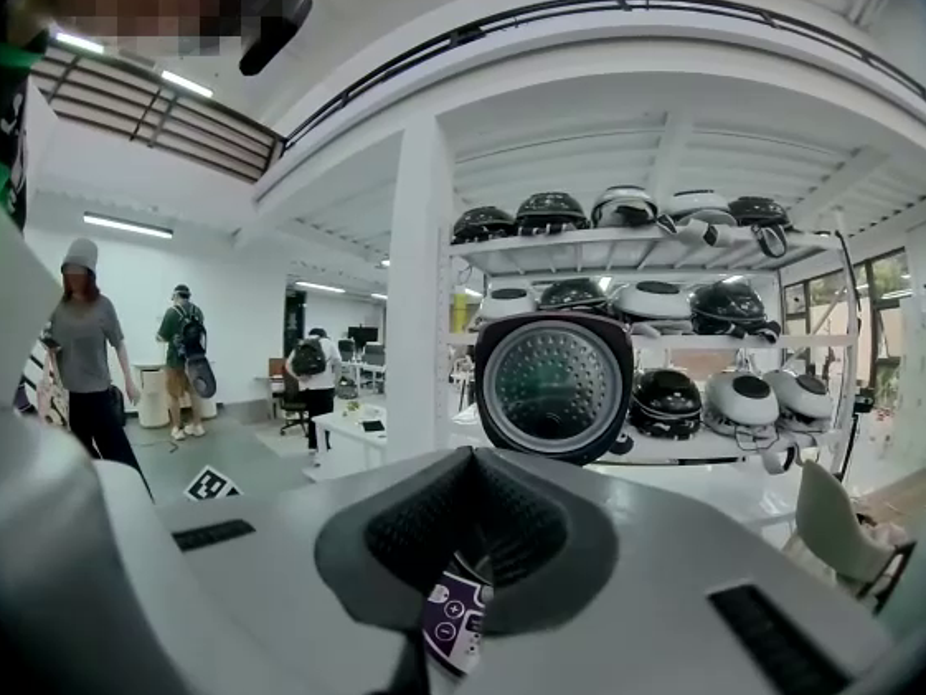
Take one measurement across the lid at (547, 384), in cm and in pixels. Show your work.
Real size ≈ 27.1 cm
Edge pixels: (474, 378), (632, 393)
Size in the image = √((632 − 474)² + (393 − 378)²) = 159 px
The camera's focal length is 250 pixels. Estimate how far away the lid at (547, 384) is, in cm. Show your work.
Distance = focal length × real size ÷ size in the image = 250 × 27.1 ÷ 159 = 42.6 cm
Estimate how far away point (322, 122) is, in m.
1.50
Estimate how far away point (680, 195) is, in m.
0.81
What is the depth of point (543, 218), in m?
0.96
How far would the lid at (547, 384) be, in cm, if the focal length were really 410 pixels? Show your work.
Distance = focal length × real size ÷ size in the image = 410 × 27.1 ÷ 159 = 69.9 cm
